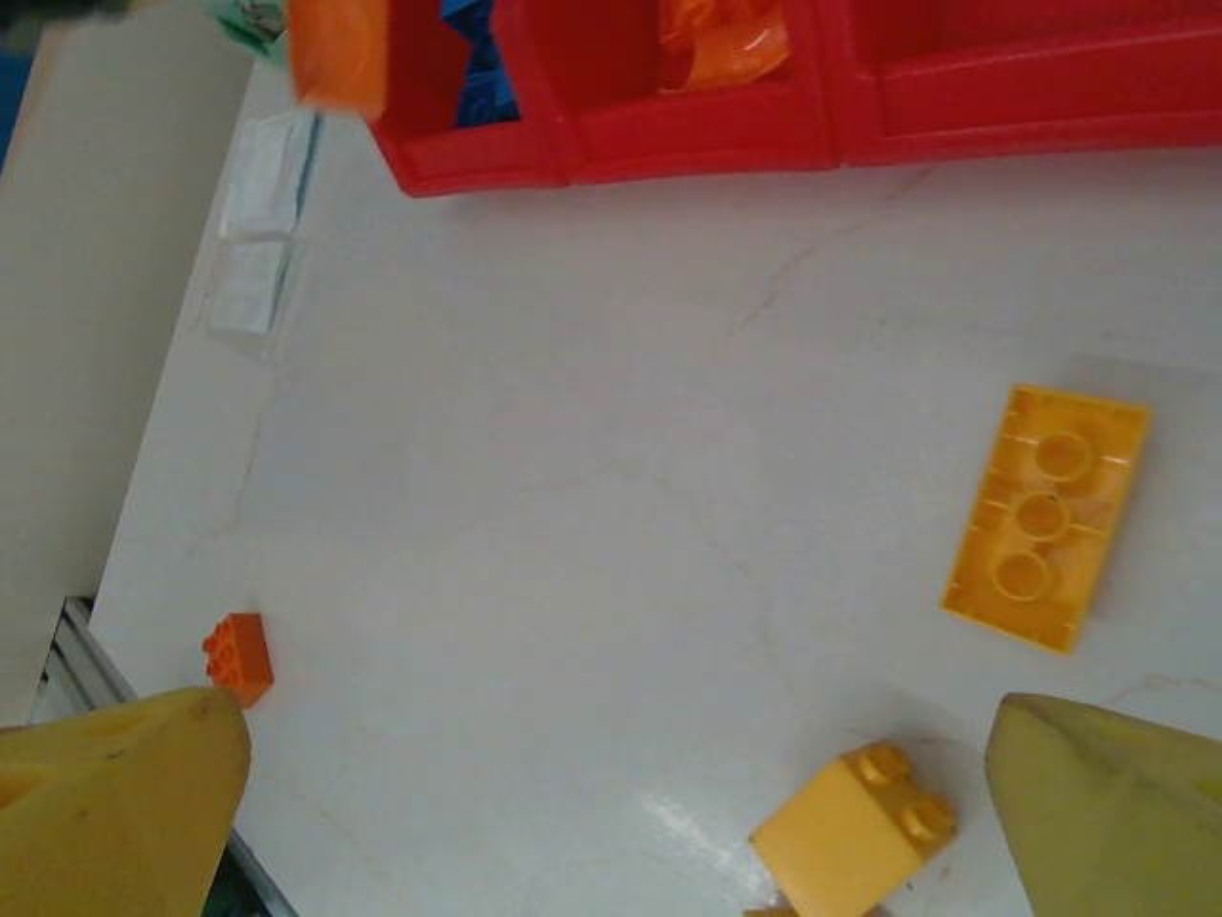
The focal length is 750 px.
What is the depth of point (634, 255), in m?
0.32
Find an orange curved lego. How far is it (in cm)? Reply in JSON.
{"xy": [337, 37], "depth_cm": 20.1}
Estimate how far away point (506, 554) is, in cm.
33.6
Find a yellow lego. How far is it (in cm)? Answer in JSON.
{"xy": [1054, 488], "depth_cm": 19.0}
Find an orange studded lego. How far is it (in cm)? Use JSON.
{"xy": [239, 667], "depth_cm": 42.9}
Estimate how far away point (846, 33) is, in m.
0.21
